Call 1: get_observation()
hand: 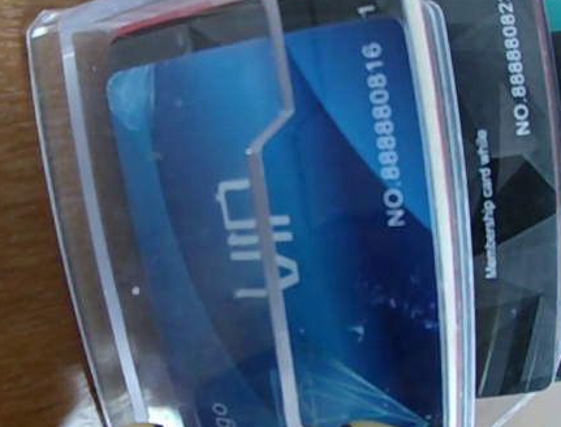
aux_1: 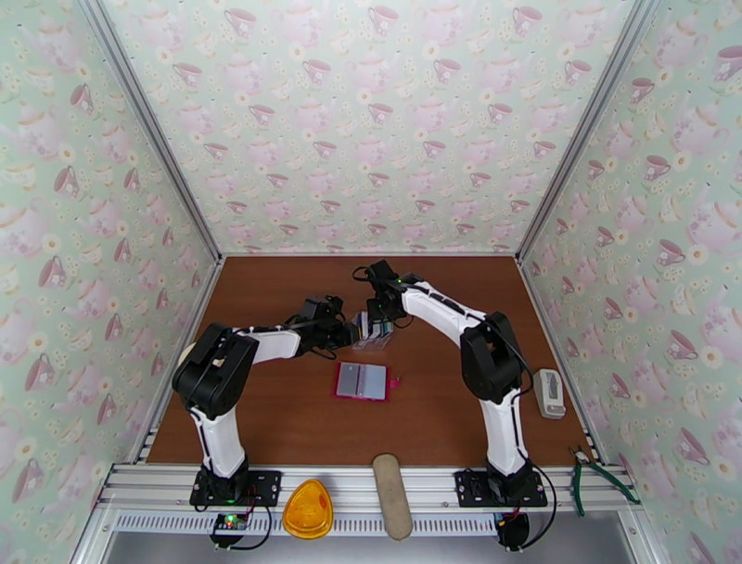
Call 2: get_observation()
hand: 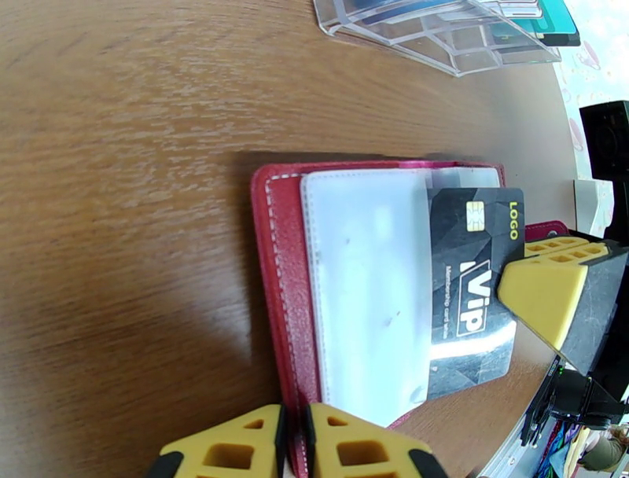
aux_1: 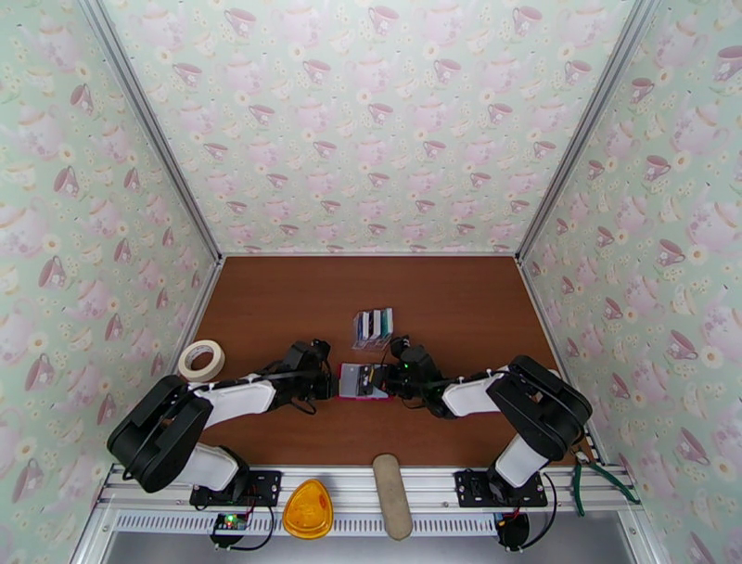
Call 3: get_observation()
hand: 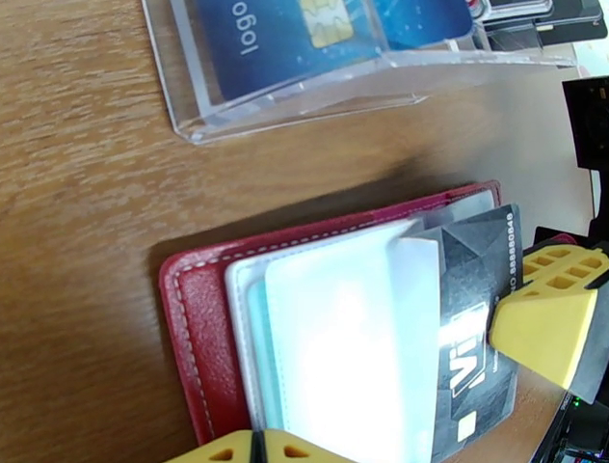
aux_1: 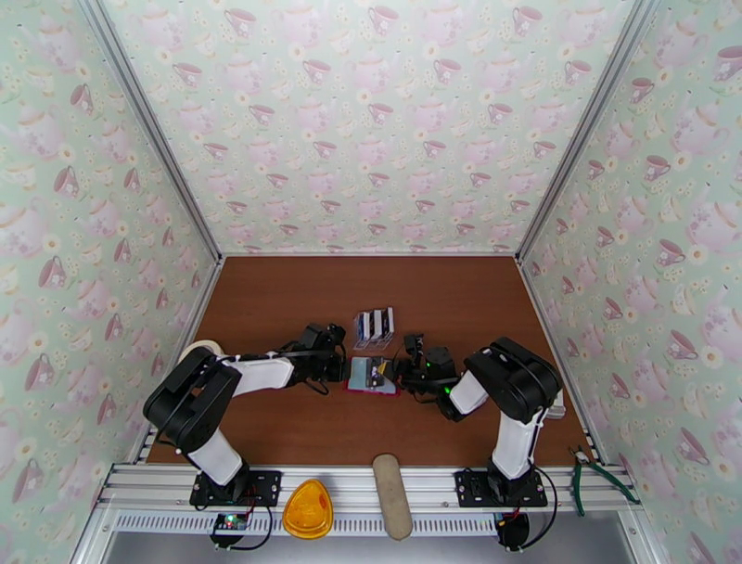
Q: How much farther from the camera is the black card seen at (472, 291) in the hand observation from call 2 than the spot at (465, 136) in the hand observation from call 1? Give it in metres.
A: 0.026 m
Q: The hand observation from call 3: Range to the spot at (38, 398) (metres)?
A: about 0.063 m
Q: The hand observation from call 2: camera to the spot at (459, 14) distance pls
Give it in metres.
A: about 0.080 m
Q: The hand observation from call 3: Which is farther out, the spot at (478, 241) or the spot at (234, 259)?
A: the spot at (478, 241)
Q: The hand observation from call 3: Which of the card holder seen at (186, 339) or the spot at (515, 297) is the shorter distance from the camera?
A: the card holder seen at (186, 339)
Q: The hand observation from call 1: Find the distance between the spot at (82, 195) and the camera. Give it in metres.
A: about 0.092 m
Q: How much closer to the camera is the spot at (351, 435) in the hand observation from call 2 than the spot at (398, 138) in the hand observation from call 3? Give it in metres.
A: 0.061 m
